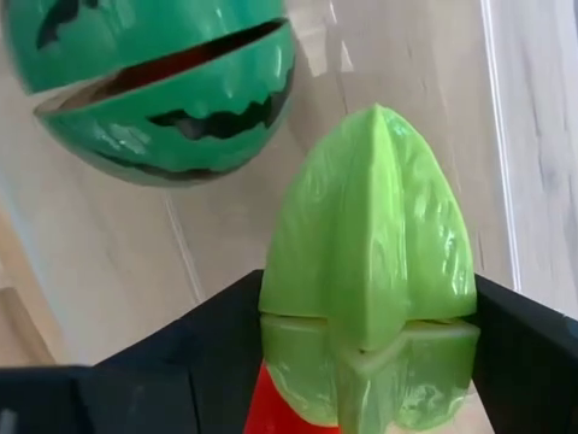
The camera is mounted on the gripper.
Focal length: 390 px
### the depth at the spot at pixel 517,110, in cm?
Around 12.5 cm.

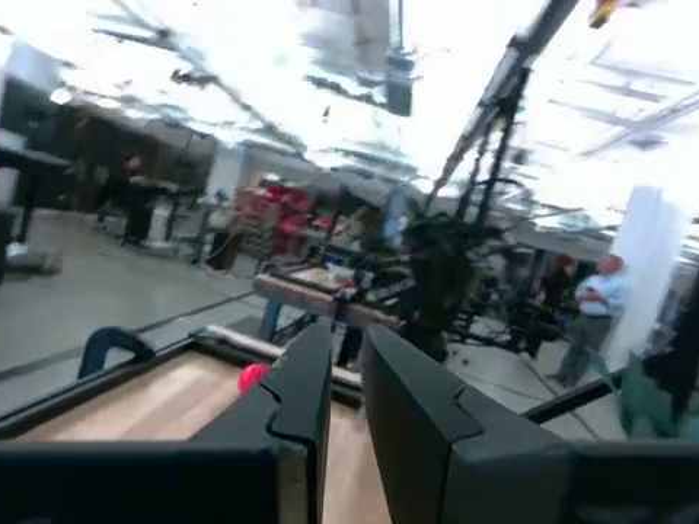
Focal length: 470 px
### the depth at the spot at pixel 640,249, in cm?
Around 439.2 cm.

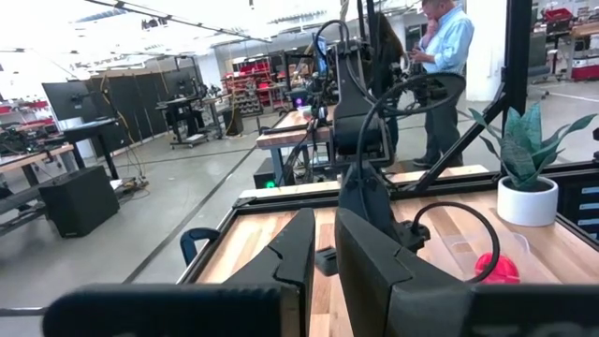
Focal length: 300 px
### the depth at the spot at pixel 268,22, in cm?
Around 487.4 cm.

